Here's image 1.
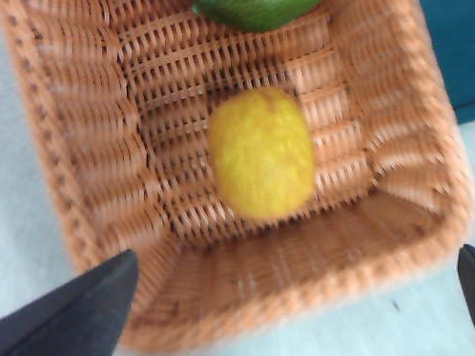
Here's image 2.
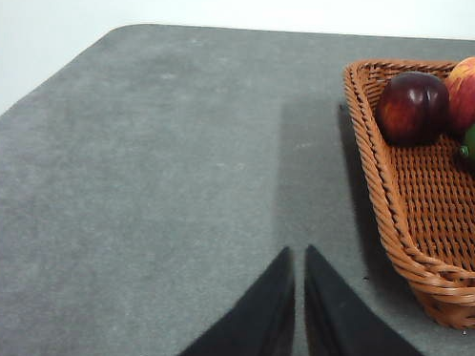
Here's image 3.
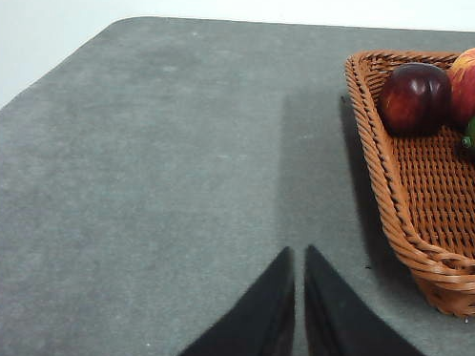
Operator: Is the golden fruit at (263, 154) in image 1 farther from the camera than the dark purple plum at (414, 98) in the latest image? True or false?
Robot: false
